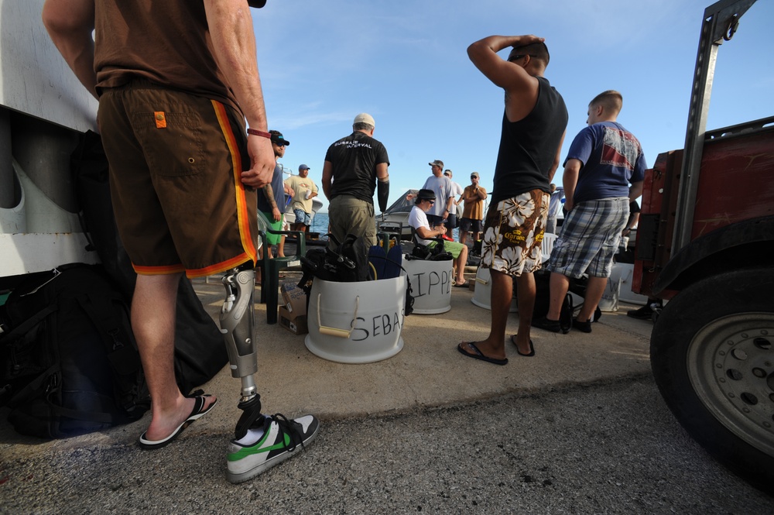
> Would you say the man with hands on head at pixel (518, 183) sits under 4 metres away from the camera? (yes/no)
Yes.
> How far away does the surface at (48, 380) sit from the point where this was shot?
1.16 metres.
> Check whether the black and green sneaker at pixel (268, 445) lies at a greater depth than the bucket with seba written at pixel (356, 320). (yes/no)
No.
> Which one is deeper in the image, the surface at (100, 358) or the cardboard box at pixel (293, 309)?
The cardboard box at pixel (293, 309).
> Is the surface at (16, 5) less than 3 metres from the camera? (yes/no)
Yes.
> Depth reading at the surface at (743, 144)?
1.24 metres.
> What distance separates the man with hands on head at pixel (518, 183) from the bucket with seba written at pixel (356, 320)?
0.96 metres.
